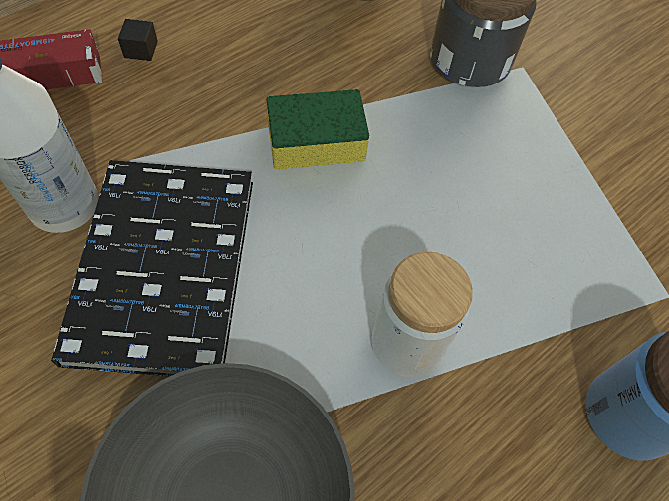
Does the bottle at (22, 137) appear deeper in the image than the sponge at (318, 129)? Return a boolean.
=> False
Between the sponge at (318, 129) and the cube at (137, 39), what's the distance?
=> Approximately 22.0 cm.
i need the depth for point (663, 366)
=> The depth is 41.4 cm.
Less than 40 cm from the camera: is that where the cube at (137, 39) is? Return a boolean.
=> False
